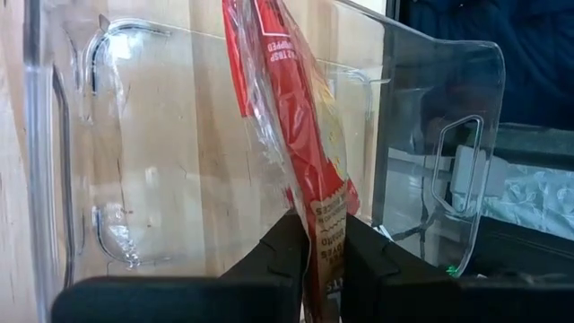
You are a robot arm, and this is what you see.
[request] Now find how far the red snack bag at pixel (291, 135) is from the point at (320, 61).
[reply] Roughly 18 cm in a straight line.
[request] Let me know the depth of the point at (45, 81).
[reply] 14 cm from the camera.
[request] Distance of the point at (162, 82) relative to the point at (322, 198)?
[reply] Approximately 14 cm.
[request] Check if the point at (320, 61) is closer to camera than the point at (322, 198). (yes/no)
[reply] no
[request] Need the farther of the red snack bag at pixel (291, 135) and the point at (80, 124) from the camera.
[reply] That would be the point at (80, 124).
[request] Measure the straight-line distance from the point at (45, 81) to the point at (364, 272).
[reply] It's about 17 cm.
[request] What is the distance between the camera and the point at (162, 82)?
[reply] Looks like 17 cm.
